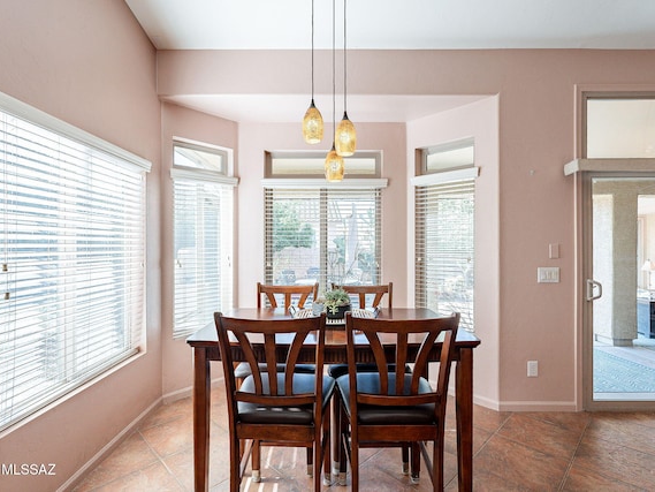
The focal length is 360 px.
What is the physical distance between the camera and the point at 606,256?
117 inches

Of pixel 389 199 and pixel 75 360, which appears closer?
pixel 75 360

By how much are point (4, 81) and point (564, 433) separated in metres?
3.88

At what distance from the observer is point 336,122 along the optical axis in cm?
336

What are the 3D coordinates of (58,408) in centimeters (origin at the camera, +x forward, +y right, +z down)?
(184, -140, 84)

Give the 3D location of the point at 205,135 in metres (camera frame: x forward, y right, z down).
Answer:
(3.33, -1.14, -1.03)

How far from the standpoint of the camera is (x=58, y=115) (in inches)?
73.2

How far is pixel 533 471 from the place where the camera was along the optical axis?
2.15 metres

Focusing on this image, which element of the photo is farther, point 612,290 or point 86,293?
point 612,290

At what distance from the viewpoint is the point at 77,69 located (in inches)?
78.9

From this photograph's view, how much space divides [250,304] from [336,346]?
6.33 feet

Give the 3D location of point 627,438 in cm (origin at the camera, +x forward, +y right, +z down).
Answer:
(252, 210, 135)

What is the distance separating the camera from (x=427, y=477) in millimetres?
2075

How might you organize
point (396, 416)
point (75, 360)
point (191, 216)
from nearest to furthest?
1. point (396, 416)
2. point (75, 360)
3. point (191, 216)

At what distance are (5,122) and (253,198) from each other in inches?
83.8

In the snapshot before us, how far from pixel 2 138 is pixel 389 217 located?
2.90 meters

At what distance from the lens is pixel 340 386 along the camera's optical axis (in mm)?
1953

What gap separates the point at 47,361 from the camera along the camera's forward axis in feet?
5.98

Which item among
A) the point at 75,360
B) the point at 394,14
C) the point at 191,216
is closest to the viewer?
the point at 75,360

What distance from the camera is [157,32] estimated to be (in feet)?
9.16

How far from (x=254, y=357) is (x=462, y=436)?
1.15 metres

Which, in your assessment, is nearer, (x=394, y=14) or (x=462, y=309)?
(x=394, y=14)

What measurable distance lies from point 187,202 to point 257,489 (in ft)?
7.53
